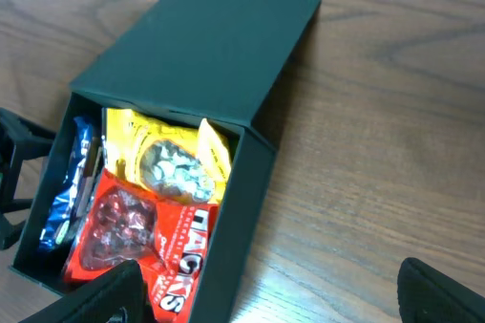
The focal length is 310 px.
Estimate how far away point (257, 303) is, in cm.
29.2
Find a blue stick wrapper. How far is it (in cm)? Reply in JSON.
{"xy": [61, 218], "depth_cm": 29.8}
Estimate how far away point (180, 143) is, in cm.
28.0
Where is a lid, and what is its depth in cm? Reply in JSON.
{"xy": [195, 62], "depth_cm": 29.6}
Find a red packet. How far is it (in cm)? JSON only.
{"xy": [148, 229], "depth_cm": 26.9}
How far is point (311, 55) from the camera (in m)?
0.316
